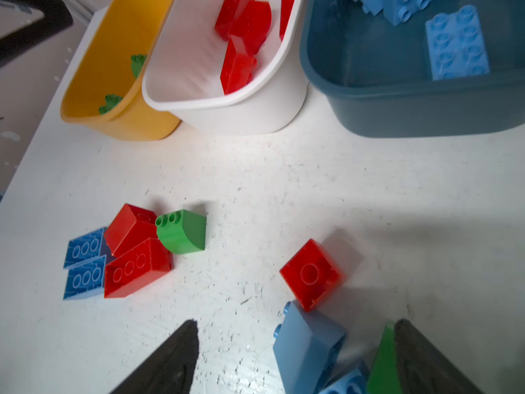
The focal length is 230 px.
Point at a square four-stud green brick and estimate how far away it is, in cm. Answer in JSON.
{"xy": [181, 225], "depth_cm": 20.0}
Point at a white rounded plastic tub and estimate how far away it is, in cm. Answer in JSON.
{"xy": [181, 87], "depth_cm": 25.5}
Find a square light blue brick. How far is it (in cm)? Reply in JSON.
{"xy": [454, 34], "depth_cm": 16.0}
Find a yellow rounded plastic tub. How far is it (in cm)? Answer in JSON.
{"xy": [129, 30], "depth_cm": 34.8}
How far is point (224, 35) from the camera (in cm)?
28.3
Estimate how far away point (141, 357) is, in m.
0.21
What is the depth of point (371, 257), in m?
0.16
